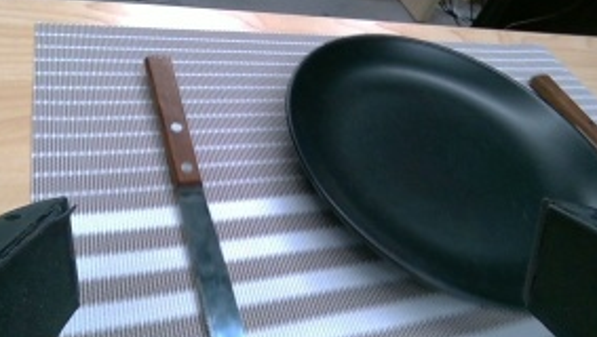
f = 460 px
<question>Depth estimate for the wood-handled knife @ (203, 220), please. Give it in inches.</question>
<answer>It's 8.5 in away.</answer>
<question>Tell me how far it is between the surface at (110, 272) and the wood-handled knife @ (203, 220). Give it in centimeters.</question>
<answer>I'd say 4.9 cm.</answer>
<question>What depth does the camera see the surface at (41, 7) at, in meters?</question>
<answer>0.288 m or so.</answer>
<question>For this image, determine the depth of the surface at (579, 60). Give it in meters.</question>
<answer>Approximately 0.475 m.</answer>
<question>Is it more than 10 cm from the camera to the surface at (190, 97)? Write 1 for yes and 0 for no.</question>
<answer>1</answer>
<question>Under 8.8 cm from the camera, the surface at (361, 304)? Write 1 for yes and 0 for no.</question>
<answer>0</answer>
